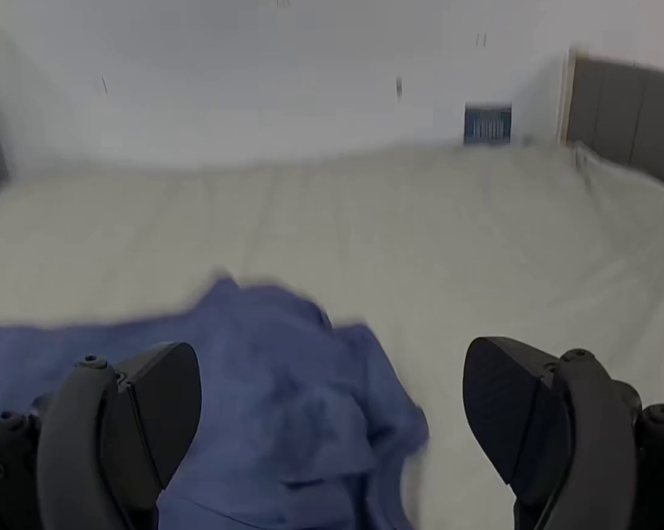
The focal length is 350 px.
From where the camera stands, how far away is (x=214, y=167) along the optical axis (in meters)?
1.02

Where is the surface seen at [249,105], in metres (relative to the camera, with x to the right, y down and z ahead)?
(-0.257, -0.475, 0.947)

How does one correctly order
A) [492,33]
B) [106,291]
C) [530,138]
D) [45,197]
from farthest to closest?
[530,138] → [492,33] → [45,197] → [106,291]

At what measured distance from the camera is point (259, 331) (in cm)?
37.5

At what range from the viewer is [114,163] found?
3.398ft

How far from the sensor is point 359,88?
0.93m

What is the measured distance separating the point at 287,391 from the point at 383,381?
0.303 ft

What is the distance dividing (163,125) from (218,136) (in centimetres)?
19.5

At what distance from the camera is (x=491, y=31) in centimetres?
82.6

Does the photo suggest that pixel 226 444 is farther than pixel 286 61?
No

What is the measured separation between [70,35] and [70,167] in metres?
0.49

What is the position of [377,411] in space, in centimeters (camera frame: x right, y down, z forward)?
(4.0, 13.5, 29.9)

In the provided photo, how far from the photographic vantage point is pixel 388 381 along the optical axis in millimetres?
324

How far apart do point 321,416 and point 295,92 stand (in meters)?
0.91

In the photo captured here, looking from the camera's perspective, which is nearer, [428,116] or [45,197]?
[45,197]

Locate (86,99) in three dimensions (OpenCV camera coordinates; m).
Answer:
(-0.862, -0.517, 0.899)

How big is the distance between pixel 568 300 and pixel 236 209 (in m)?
0.62

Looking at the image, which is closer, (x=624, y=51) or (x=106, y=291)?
(x=106, y=291)

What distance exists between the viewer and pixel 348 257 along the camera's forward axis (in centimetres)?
54.1

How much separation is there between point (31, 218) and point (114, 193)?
23.9 cm

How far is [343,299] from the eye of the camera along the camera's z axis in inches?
18.21

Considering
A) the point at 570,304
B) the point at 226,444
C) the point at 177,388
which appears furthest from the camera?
the point at 570,304

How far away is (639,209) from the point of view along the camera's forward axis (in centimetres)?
54.3
